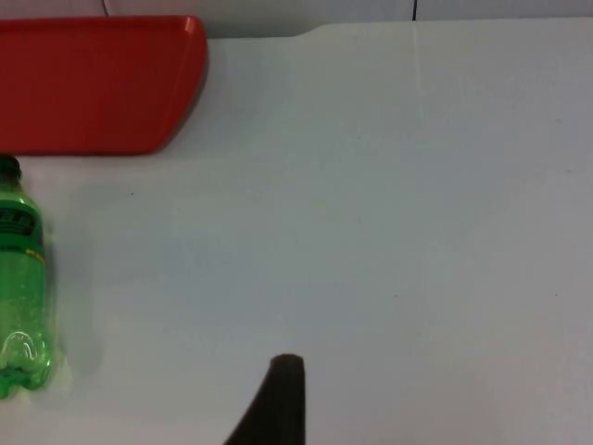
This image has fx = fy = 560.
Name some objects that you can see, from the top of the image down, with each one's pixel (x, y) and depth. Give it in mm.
red tray: [107, 85], 664 mm
green plastic bottle: [25, 342], 408 mm

